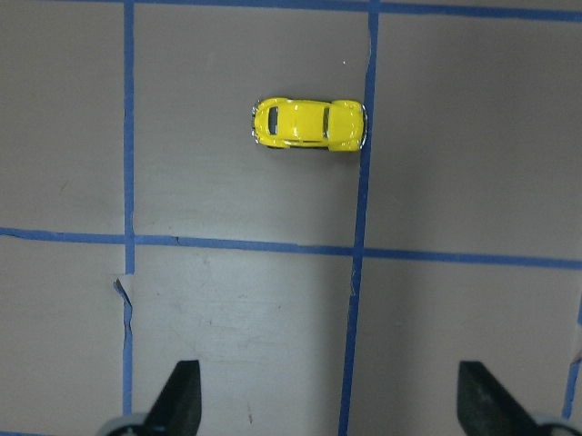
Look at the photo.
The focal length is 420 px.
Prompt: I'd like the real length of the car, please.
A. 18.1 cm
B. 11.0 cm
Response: B

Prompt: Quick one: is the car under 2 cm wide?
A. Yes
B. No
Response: B

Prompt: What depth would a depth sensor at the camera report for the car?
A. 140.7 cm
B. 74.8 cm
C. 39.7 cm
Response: C

